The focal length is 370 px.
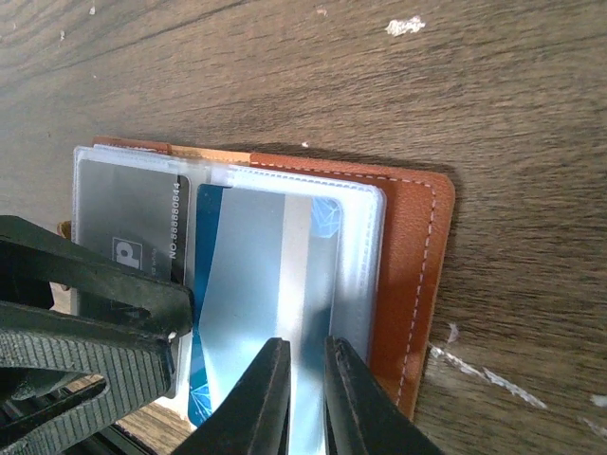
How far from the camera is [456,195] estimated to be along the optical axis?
0.275 feet

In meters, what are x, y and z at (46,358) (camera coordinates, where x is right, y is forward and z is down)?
(-0.061, 0.087, 0.031)

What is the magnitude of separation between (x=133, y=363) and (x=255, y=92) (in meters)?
0.09

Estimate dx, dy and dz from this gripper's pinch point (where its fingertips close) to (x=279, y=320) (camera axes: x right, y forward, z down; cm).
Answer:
(-0.8, 0.9, -0.8)

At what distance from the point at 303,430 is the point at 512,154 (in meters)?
0.09

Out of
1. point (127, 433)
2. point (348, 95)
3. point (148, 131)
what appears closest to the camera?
point (348, 95)

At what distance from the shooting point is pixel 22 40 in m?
0.22

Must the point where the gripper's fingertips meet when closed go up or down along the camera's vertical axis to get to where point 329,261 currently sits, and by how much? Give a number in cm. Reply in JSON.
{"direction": "up", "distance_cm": 2.6}

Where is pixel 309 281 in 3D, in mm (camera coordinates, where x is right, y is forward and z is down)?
(2, 97, 14)

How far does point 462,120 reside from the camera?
0.08m

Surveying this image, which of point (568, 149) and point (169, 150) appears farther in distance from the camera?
point (169, 150)

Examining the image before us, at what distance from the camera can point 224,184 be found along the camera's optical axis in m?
0.11

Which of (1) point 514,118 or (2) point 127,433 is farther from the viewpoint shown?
(2) point 127,433

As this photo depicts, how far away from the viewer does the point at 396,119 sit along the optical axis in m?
0.09

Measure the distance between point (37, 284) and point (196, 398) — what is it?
0.07 m

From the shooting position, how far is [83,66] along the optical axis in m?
0.18

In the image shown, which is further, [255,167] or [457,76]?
[255,167]

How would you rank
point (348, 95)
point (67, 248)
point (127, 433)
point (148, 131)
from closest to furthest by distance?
point (348, 95), point (67, 248), point (148, 131), point (127, 433)

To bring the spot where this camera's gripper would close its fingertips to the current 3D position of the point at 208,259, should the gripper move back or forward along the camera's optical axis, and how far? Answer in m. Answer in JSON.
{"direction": "forward", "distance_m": 0.024}

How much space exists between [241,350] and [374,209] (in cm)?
6.0

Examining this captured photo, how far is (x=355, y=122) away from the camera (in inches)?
3.85

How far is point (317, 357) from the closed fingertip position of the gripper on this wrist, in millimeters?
4

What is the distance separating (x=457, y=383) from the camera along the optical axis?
0.283ft

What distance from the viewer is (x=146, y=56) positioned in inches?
5.92

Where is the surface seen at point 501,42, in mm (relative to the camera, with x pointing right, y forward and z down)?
(42, 77, -39)

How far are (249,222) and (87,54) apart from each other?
0.14 m

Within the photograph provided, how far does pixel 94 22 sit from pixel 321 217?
0.16 m
